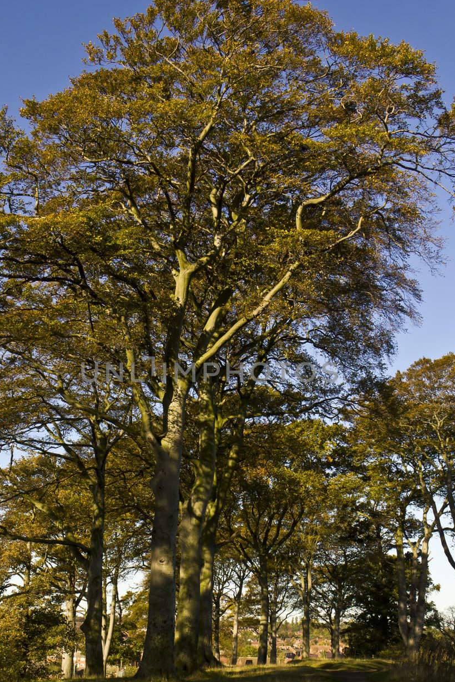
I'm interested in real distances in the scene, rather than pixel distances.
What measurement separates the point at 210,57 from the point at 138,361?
28.3 ft

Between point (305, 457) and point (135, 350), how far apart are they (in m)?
12.0

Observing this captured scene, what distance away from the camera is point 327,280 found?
60.4 feet

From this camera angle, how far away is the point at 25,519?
28710mm

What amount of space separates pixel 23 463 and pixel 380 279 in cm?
1618

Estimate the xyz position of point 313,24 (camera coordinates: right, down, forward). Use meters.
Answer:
(2.29, -8.46, 16.65)

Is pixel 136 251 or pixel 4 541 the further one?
pixel 4 541

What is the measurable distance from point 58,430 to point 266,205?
1192 cm

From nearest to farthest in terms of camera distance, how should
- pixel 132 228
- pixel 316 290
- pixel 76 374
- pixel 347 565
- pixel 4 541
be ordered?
pixel 132 228, pixel 316 290, pixel 76 374, pixel 4 541, pixel 347 565

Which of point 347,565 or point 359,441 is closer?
point 359,441

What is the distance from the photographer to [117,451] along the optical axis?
2567cm

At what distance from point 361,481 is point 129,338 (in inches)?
675

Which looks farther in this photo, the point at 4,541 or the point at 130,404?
the point at 4,541

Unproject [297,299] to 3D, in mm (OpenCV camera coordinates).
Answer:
(2005, -1181, 17498)

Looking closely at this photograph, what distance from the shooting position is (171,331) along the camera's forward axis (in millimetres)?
16972

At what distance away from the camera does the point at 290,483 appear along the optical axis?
2803 centimetres

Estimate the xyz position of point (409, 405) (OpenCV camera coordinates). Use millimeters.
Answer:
(8795, 3161, 29385)

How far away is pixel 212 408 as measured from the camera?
62.6 ft

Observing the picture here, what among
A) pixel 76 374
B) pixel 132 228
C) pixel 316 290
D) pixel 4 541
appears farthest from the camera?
pixel 4 541

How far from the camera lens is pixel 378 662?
96.6ft

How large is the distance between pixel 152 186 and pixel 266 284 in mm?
4292

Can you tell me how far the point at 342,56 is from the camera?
1623 centimetres

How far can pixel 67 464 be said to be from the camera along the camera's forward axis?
2552 cm
